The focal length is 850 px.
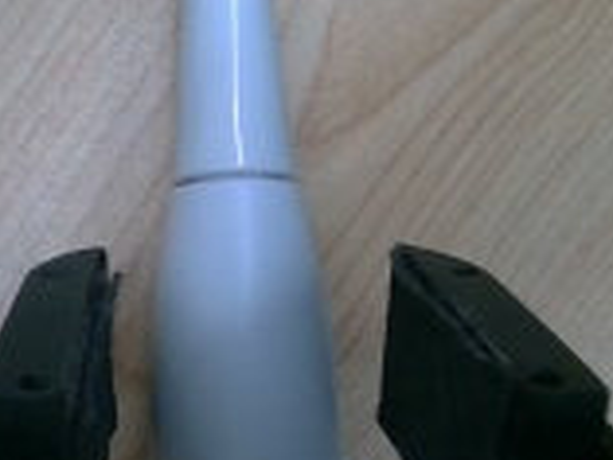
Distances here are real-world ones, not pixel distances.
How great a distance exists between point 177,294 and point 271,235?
0.012 meters

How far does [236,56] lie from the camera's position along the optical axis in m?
0.097

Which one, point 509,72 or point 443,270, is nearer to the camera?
point 443,270

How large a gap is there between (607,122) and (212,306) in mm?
74

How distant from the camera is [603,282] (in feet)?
0.435

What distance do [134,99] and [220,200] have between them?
3.5cm

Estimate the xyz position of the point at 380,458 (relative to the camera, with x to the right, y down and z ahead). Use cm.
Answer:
(1.0, 3.2, 12.1)

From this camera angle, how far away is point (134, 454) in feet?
0.329

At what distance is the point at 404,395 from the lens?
9.3 cm

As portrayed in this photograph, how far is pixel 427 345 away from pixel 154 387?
30mm

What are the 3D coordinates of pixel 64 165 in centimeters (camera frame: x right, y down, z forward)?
(-3.5, -0.9, 11.8)

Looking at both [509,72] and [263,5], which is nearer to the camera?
[263,5]

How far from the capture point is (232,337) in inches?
3.53

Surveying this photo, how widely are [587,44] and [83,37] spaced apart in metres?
0.075

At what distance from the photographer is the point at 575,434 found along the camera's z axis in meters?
0.073

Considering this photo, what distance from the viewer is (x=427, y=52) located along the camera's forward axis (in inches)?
5.17

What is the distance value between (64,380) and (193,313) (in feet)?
0.079

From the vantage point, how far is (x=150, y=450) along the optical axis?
9.3cm

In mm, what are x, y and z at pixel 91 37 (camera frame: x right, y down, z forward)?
(-31, -28, 121)

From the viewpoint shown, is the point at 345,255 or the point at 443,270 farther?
the point at 345,255

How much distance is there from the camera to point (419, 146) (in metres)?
0.129
